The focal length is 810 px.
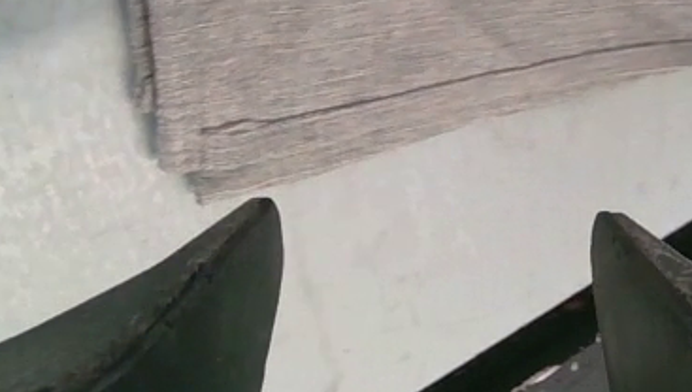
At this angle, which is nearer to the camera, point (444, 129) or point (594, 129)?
point (444, 129)

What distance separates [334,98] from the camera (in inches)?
8.97

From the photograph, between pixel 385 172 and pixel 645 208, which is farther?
pixel 645 208

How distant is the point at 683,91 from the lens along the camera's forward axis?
31.2cm

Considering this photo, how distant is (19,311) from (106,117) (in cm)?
5.1

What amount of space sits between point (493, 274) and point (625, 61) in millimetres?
92

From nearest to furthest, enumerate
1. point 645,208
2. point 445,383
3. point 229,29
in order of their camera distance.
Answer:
1. point 229,29
2. point 445,383
3. point 645,208

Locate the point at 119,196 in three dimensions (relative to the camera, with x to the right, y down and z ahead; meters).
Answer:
(-0.055, 0.000, 0.206)

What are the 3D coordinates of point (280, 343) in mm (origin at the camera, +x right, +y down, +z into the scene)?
(-19, 44, 252)

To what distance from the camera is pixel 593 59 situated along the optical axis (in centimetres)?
27.6

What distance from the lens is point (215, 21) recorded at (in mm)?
201

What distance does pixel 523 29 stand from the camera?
9.98 inches

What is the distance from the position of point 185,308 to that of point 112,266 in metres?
0.119

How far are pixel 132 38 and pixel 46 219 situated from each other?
0.155 ft

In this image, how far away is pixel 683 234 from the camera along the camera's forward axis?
0.359 metres

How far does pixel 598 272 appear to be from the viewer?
0.137m

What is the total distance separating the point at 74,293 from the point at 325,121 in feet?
0.254

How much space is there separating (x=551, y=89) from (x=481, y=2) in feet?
0.156

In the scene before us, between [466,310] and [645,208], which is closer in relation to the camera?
[466,310]

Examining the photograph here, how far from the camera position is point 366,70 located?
230mm

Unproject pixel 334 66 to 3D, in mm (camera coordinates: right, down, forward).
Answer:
(-3, -36, 224)

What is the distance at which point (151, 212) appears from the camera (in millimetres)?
213

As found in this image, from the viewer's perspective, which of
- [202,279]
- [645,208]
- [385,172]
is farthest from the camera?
[645,208]
